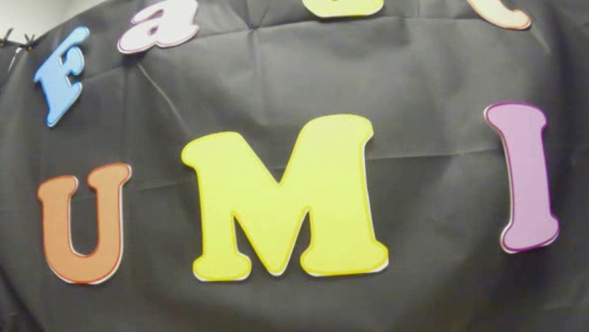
Give me the depth of the point at (82, 282). I need it in cm. Approx. 58 cm
i need the depth for the point at (176, 108)
I need it in cm. Approx. 70 cm
Verify: the point at (356, 56) has smaller depth from the camera than the point at (421, 283). (yes/no) No
Does the point at (169, 173) sit beyond the 200 cm mark from the camera? (yes/no) No
How much is the distance from the point at (356, 56) to the point at (407, 291) in cm? Approx. 56 cm
